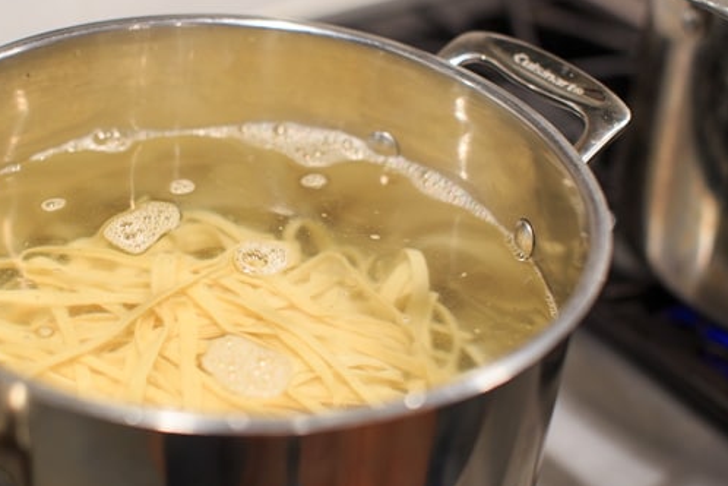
<question>how far is it the pot rim seen at <233, 423> to the pot handle seen at <547, 82></question>
<answer>22.8 cm.</answer>
<question>Tell which is farther away: the pot handle seen at <547, 82> or the pot rim seen at <233, 423>.</question>
<answer>The pot handle.</answer>
<question>I wonder if pixel <47, 12> is further away from the camera than pixel <358, 233>. Return a boolean.</question>
<answer>True</answer>
<question>How far off is pixel <437, 479> from whoever took this picture?</question>
<answer>54.2 cm.</answer>
<question>What's the camera depth reading for pixel <160, 173>?</question>
<answer>73.3 cm.</answer>
